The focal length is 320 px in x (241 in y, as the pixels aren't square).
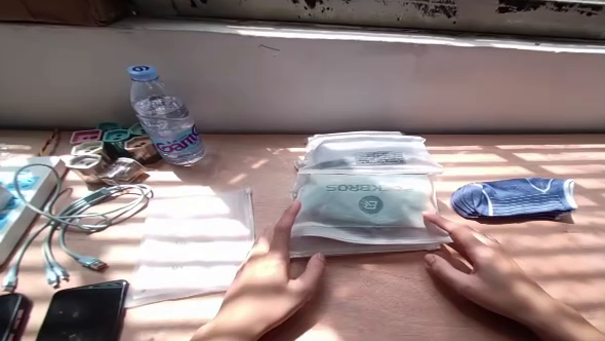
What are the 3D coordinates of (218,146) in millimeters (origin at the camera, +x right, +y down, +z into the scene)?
(-144, -53, 615)

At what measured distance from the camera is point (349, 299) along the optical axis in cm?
35.4

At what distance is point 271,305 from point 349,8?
56.2cm

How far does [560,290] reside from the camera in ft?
1.084

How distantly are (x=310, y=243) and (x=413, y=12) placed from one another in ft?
1.632

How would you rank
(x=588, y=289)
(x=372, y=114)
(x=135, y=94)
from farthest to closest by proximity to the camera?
(x=372, y=114), (x=135, y=94), (x=588, y=289)

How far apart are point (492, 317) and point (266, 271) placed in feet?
0.854

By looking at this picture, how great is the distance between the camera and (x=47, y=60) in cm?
56.9

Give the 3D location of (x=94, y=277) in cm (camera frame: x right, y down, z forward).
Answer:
(-24.2, 17.0, 41.4)

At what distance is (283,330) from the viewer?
1.102ft

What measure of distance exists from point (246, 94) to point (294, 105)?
8.5cm

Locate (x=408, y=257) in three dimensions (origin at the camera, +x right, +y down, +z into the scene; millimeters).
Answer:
(139, 150, 393)

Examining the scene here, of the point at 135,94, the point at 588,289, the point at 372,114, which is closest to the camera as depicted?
the point at 588,289

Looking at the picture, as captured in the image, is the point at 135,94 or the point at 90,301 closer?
the point at 90,301

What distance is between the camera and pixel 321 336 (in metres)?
0.324

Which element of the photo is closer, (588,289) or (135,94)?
(588,289)

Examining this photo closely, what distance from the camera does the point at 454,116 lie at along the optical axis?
0.592 meters

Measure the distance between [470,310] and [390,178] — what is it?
0.742 ft

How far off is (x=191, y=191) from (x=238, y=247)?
6.08 inches

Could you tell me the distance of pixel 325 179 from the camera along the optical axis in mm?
421

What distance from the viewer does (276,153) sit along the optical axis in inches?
23.35

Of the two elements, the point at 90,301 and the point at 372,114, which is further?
the point at 372,114

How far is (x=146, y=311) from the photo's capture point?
37.2cm
